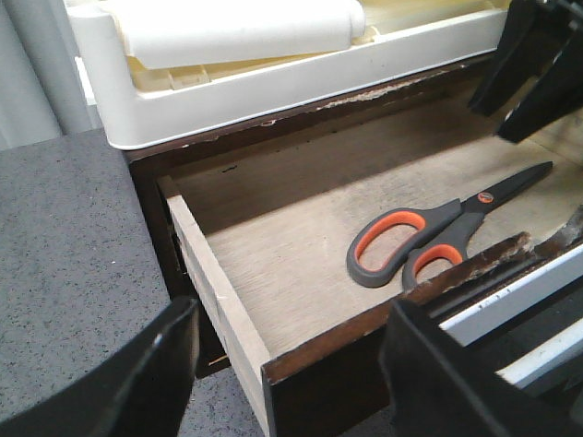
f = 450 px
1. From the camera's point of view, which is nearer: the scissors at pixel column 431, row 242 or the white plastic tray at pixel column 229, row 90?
the white plastic tray
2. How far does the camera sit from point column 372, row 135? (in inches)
16.6 in
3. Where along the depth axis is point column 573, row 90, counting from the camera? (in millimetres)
263 mm
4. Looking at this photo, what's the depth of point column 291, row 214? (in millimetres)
350 mm
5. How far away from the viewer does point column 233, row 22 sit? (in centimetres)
24.0 cm
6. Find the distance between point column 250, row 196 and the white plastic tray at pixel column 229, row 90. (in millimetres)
122 mm
